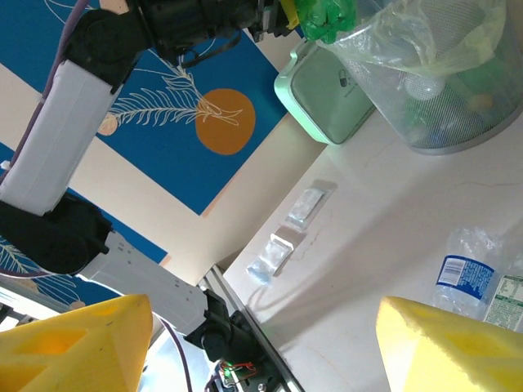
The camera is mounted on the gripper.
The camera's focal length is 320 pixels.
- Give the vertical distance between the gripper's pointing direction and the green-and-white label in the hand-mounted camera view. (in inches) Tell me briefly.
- The green-and-white label is 6.8in down.
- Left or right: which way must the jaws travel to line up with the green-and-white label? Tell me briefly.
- My answer: right.
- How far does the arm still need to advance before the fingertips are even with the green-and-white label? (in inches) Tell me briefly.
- The green-and-white label is 6.5in ahead.
